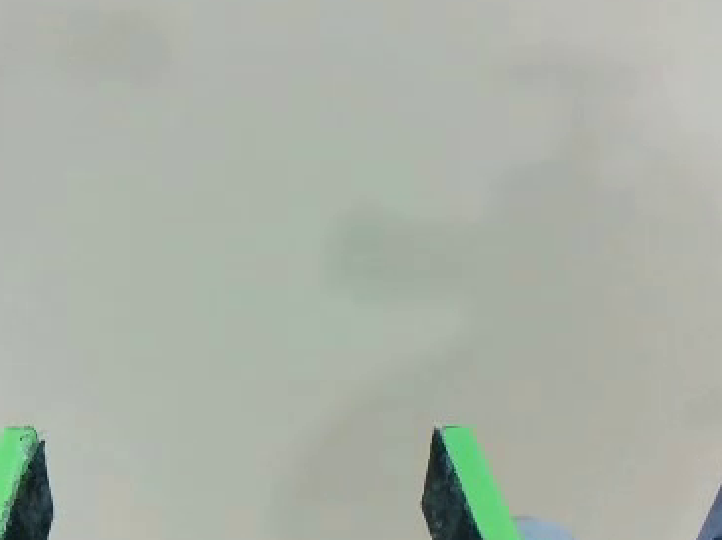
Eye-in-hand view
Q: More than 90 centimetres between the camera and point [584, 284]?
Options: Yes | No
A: No
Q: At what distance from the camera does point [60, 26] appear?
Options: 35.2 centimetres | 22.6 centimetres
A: 35.2 centimetres
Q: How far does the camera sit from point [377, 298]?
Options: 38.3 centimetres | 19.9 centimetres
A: 38.3 centimetres
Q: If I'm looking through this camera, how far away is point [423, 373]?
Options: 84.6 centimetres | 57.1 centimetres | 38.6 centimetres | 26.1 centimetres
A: 38.6 centimetres
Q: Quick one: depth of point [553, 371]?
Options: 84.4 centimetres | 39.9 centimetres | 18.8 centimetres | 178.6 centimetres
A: 39.9 centimetres
